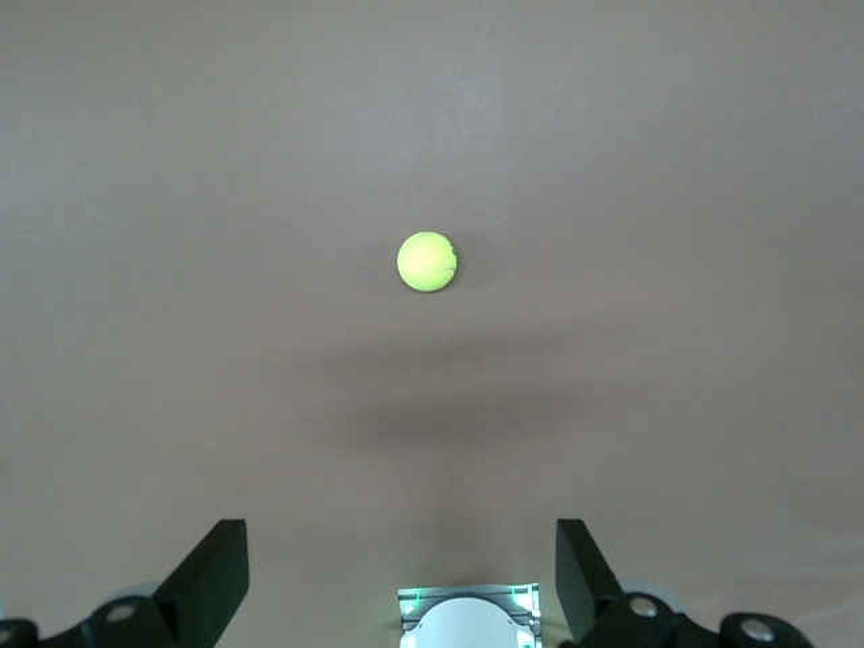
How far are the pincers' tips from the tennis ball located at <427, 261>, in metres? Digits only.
0.432
